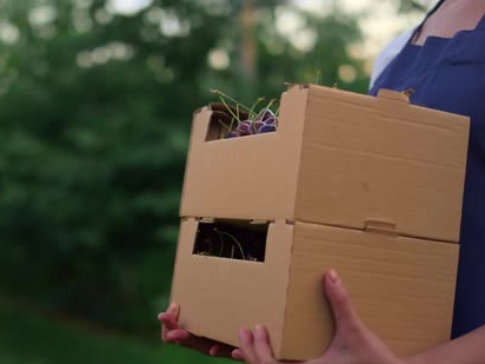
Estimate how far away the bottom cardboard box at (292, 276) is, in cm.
106.7
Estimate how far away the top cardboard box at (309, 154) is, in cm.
108.9
